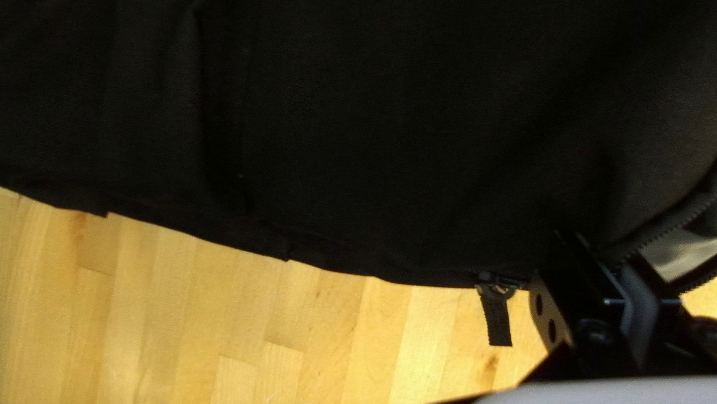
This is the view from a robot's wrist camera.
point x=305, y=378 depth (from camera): 32 cm
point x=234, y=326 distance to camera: 33 cm
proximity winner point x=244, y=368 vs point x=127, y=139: Point x=127, y=139
